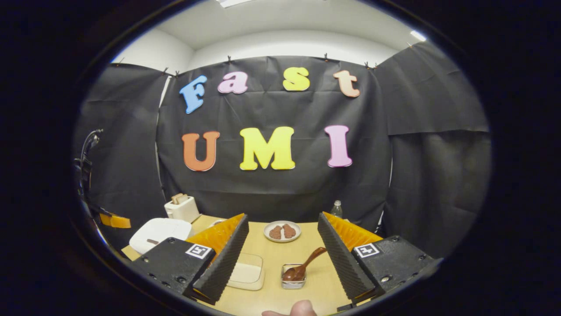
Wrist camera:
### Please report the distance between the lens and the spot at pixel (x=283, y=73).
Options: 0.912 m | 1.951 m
0.912 m

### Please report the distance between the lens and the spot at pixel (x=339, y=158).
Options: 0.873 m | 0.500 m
0.873 m

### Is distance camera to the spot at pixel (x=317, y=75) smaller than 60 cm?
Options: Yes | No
No

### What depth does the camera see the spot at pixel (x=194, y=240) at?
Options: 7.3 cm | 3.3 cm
7.3 cm

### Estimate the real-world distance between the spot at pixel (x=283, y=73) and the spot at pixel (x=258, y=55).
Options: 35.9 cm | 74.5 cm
35.9 cm

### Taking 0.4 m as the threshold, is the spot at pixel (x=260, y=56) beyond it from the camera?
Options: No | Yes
Yes

